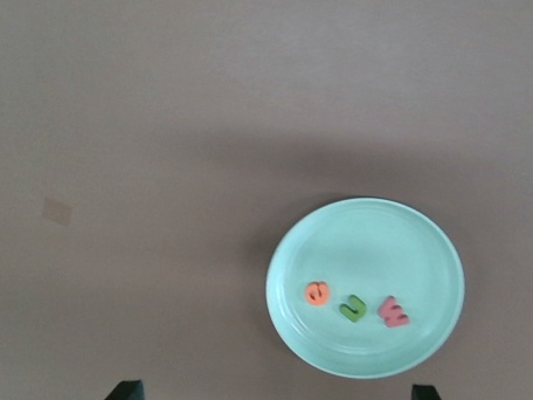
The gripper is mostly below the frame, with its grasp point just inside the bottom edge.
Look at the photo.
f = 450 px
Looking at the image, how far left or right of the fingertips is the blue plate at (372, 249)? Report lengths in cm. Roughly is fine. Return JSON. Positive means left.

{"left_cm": -8}

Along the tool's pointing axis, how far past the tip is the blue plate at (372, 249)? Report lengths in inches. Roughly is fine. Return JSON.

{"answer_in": 12}

